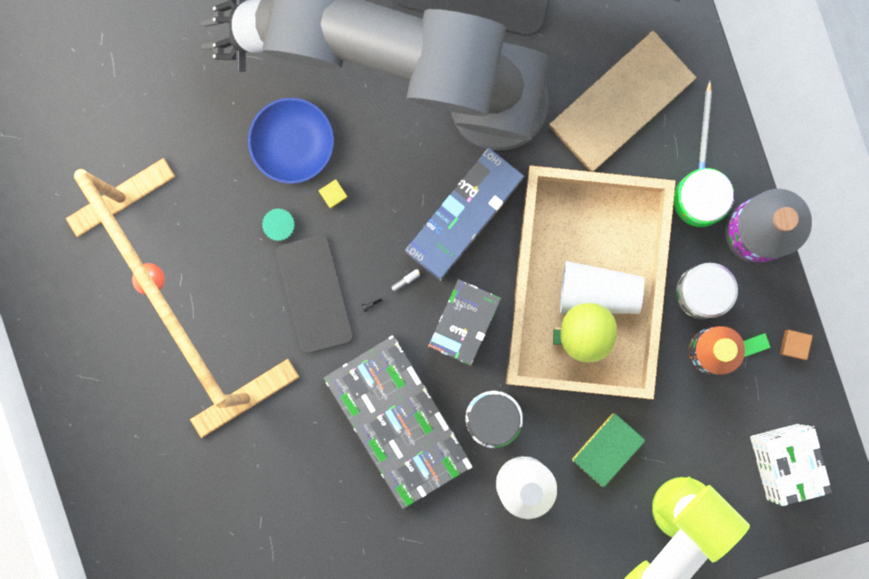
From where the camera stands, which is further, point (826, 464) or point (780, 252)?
point (826, 464)

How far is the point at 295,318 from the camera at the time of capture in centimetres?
364.2

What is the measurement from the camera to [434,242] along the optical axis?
11.685 feet

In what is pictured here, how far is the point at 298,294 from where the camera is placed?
11.951 feet

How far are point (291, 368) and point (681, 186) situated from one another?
1.952 ft

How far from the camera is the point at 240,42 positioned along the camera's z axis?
344.5cm

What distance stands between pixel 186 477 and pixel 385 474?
27.9cm

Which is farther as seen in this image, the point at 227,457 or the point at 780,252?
the point at 227,457

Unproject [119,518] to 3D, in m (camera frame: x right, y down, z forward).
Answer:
(-0.438, 0.319, 3.641)

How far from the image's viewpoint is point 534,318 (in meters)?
3.647

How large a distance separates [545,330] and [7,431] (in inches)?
29.90

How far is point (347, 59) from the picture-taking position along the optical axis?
10.917ft

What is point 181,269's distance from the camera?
11.982ft

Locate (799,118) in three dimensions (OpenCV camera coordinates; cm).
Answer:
(60.7, -28.5, 435.3)

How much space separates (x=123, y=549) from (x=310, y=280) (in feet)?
1.496

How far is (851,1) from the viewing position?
4.074 metres

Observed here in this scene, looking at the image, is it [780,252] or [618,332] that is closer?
[780,252]
